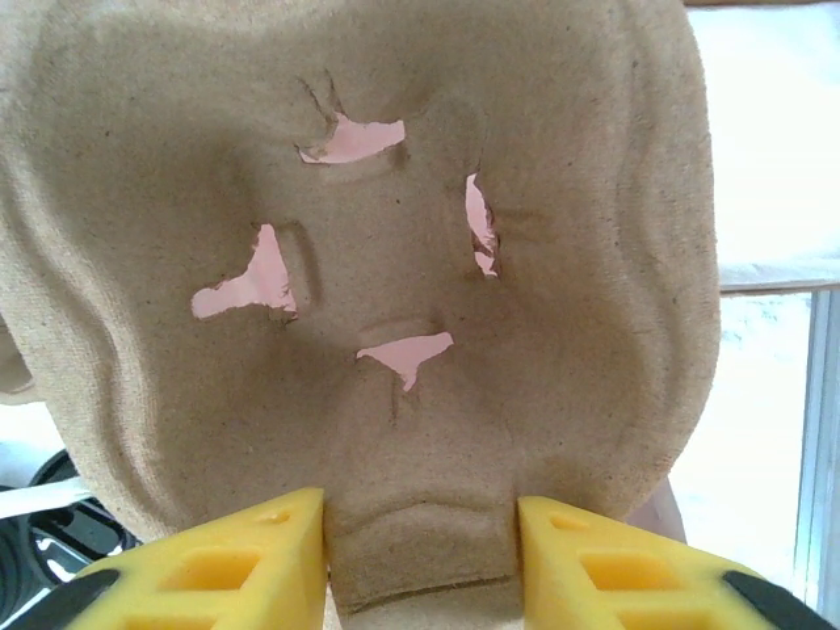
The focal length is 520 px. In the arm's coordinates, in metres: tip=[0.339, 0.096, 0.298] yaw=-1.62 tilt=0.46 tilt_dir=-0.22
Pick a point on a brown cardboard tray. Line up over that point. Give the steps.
Brown cardboard tray: at (395, 263)
Where the gripper would land: (423, 518)
Gap right in the image ≈ -0.005 m
Gap up in the image ≈ 0.051 m
Image right, in the arm's axes = (cos(yaw), sin(yaw)) = (cos(-1.62), sin(-1.62)) = (-0.049, -0.999)
Image up, in the arm's axes = (-sin(yaw), cos(yaw)) = (0.999, -0.049)
Move = gap right * image right + gap up * image up = -0.005 * (-0.049, -0.999) + 0.051 * (0.999, -0.049) = (0.051, 0.002) m
New position = tip + move = (0.339, 0.096) + (0.051, 0.002) = (0.390, 0.098) m
Length of the move = sqrt(0.051^2 + 0.002^2) = 0.051 m
Already lined up (within 0.02 m)? 0.051 >= 0.02, so no
